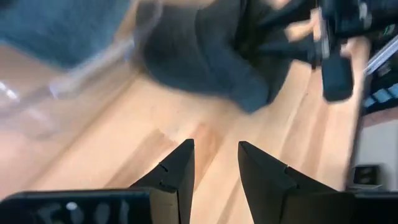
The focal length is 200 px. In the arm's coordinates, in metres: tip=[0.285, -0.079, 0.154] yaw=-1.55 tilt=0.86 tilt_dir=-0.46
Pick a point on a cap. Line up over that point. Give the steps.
Cap: at (206, 56)
Where the gripper would land: (149, 174)
Gap right in the picture: about 0.045 m
Gap up in the picture: about 0.142 m
Picture right, in the arm's axes = (cos(yaw), sin(yaw)) = (cos(-1.55), sin(-1.55)) = (0.021, -1.000)
Picture up, in the arm's axes = (-sin(yaw), cos(yaw)) = (1.000, 0.021)
Move = gap right * picture right + gap up * picture up = 0.045 * (0.021, -1.000) + 0.142 * (1.000, 0.021) = (0.143, -0.042) m
Goal = tip + move = (0.285, -0.079) + (0.143, -0.042) = (0.428, -0.121) m
Length of the move = sqrt(0.143^2 + (-0.042)^2) = 0.149 m
Lined up before the move (within 0.02 m)? 0.149 >= 0.02, so no
